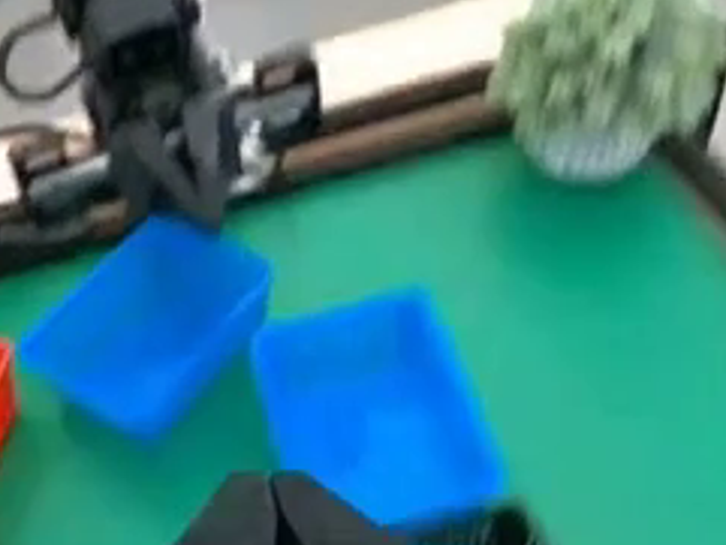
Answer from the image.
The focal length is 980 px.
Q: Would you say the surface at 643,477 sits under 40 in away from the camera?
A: Yes.
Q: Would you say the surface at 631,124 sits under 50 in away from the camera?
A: Yes.
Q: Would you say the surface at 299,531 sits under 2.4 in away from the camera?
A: No.
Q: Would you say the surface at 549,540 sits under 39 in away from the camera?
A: Yes.
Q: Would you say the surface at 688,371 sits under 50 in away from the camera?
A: Yes.
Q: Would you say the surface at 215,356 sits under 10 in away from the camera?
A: No.
